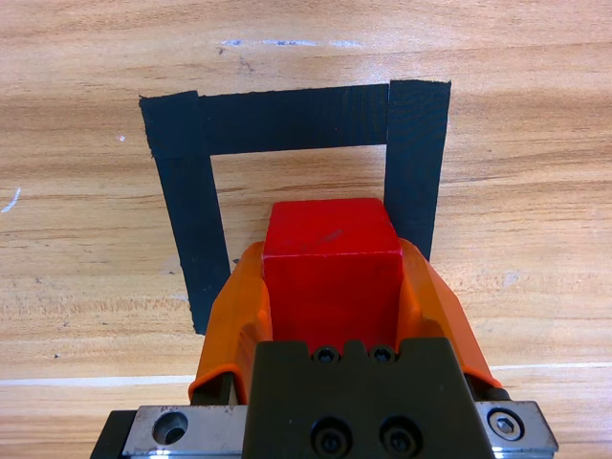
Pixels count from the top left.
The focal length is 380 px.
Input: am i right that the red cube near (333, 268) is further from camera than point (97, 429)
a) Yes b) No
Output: b) No
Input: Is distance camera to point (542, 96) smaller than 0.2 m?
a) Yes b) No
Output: a) Yes
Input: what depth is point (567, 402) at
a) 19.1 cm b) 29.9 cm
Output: a) 19.1 cm
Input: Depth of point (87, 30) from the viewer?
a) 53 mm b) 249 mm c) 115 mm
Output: c) 115 mm
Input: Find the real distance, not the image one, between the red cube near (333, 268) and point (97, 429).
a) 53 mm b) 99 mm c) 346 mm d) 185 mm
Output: d) 185 mm
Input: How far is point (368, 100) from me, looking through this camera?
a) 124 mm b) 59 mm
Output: a) 124 mm
